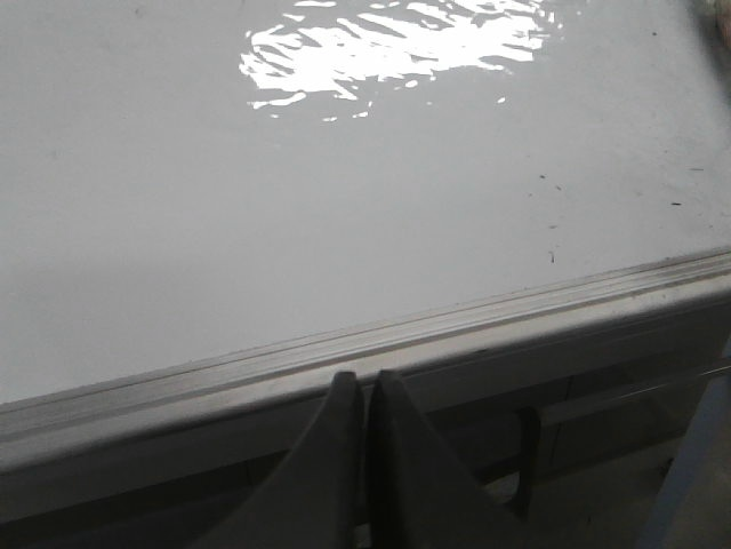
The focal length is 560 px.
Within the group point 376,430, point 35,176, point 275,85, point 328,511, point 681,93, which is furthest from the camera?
point 681,93

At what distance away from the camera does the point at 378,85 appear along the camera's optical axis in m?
0.217

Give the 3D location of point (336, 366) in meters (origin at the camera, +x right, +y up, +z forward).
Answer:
(-0.010, -0.039, 0.191)

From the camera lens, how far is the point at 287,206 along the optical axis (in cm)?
20.2

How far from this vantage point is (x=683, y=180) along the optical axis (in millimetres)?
235

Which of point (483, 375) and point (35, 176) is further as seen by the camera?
point (483, 375)

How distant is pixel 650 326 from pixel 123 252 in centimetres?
19.8

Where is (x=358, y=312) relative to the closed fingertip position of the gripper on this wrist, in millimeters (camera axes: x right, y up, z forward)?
(-3, 11, 84)

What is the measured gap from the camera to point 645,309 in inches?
8.55

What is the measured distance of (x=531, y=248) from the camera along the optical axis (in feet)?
0.713

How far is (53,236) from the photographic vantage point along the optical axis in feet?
0.610

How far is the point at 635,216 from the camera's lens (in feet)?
0.748

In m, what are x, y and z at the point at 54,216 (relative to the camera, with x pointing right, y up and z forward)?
(-0.103, 0.012, 0.187)

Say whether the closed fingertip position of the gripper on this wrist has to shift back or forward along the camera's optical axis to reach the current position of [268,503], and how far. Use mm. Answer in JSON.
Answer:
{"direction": "back", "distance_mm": 48}

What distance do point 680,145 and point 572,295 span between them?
8.4 centimetres

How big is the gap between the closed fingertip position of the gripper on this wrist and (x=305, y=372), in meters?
0.077

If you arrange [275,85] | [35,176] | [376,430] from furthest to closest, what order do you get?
[275,85]
[35,176]
[376,430]

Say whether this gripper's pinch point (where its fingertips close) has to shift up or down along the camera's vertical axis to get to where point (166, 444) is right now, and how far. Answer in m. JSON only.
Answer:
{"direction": "down", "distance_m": 0.028}

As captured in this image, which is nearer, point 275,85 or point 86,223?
point 86,223

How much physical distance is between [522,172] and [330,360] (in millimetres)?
105

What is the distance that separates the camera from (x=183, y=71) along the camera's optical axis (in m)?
0.203

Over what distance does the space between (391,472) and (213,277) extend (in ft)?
0.423

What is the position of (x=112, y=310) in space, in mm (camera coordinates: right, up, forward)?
(-83, -19, 186)

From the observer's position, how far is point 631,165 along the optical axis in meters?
0.232

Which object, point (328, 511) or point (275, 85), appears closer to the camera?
point (328, 511)

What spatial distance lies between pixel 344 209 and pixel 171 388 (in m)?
0.084

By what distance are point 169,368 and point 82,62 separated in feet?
0.360
